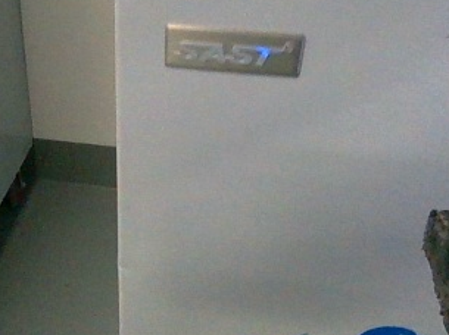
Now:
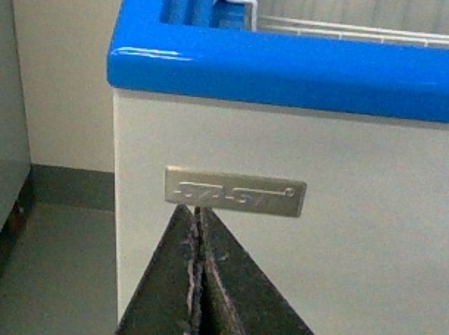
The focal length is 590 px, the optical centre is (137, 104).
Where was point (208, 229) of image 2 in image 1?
on the gripper
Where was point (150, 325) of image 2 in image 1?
on the gripper
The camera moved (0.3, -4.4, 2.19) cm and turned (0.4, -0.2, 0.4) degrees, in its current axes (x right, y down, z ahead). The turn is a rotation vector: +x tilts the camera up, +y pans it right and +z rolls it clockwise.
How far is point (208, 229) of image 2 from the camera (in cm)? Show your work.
Same point in image 1: it moves with the camera, so can't triangulate
Depth ≈ 9.1 cm
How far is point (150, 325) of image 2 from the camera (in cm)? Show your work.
Same point in image 1: it moves with the camera, so can't triangulate
Depth ≈ 7.1 cm
